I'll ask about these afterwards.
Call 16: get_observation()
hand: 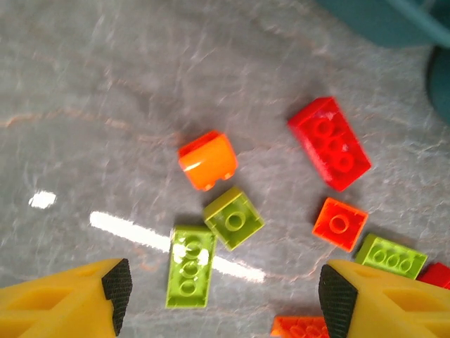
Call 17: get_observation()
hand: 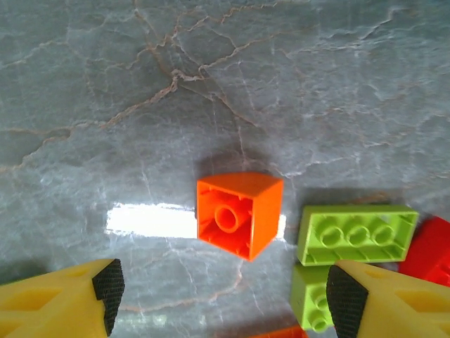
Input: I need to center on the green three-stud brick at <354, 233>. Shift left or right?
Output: Pretty sure it's right.
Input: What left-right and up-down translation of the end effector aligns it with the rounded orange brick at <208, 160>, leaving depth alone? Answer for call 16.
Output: Move the gripper 1.0 centimeters left and 0.1 centimeters up.
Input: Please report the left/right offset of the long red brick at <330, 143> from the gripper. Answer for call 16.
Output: Something like 7.6 centimeters right.
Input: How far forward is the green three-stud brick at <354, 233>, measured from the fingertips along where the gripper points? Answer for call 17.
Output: The green three-stud brick at <354, 233> is 5.7 centimeters ahead.
